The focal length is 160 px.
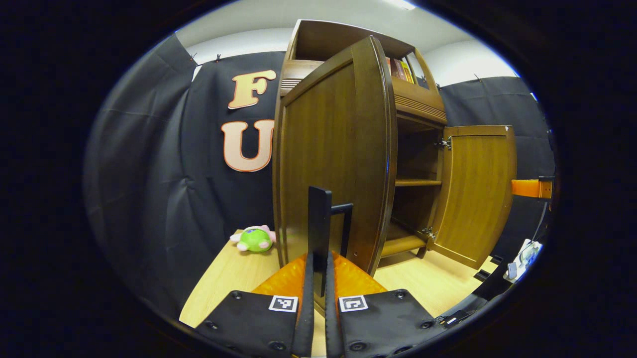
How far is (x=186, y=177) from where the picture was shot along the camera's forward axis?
0.73 meters

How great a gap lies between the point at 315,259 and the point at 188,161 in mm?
1012

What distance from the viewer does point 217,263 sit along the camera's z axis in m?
0.47

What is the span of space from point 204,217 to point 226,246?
0.36 metres

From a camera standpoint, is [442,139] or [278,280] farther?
[442,139]

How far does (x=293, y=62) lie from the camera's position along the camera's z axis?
320mm

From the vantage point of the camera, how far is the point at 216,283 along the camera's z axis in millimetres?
349

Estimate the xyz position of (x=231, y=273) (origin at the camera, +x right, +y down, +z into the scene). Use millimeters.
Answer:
(-328, 399, 438)

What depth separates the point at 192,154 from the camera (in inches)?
29.15

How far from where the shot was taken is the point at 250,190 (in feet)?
2.92

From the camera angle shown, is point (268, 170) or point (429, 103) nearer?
point (429, 103)

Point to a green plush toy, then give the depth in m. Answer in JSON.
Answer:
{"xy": [254, 239], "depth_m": 0.616}

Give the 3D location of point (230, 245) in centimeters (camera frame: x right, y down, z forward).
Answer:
(-44.6, 37.6, 65.1)

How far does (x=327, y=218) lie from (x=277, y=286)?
69 millimetres

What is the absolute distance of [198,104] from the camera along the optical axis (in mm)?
700

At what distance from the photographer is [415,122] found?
394 mm

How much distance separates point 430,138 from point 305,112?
0.52m
